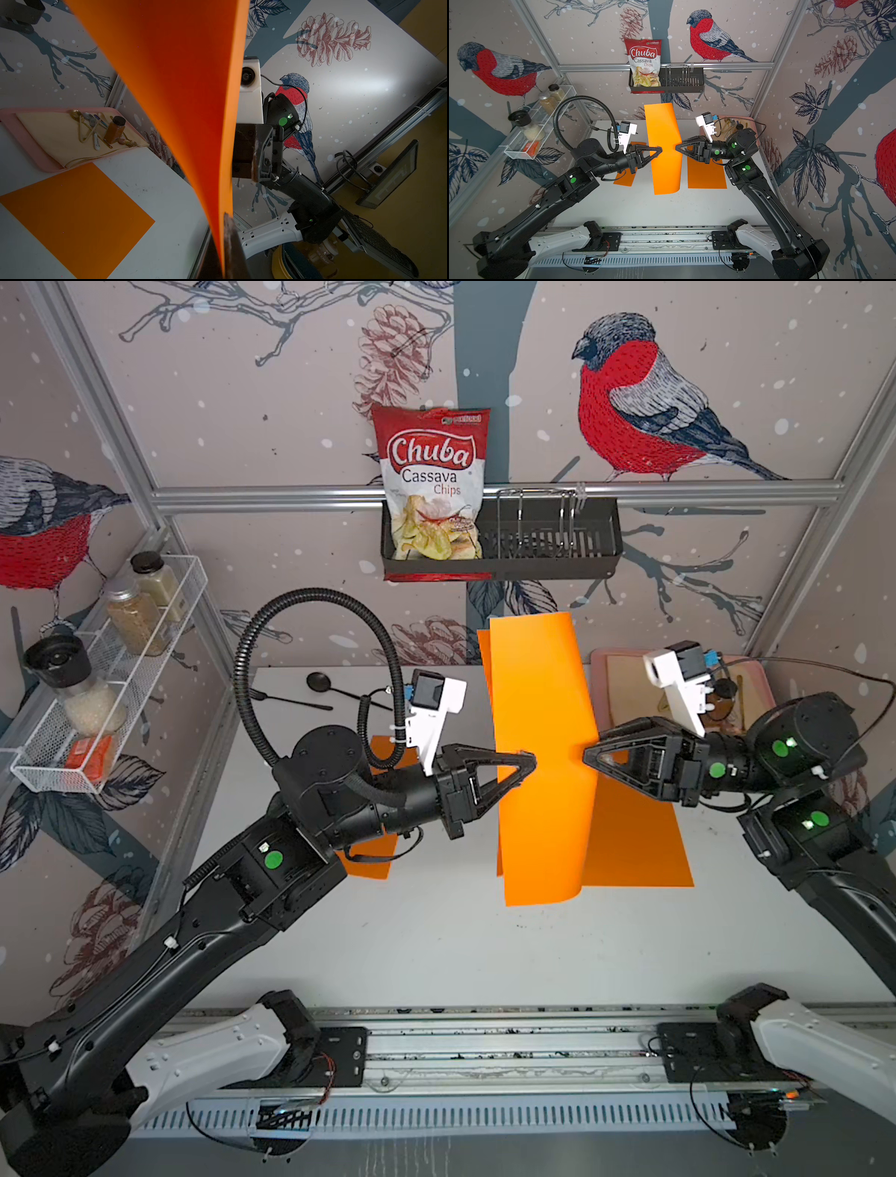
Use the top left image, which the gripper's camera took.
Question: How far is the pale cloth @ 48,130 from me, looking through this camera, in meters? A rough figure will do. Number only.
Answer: 0.52

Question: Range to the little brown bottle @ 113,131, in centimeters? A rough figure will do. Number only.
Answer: 62

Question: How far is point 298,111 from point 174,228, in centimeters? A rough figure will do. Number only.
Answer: 63

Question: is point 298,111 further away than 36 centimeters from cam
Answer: yes

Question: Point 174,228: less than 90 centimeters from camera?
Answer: yes

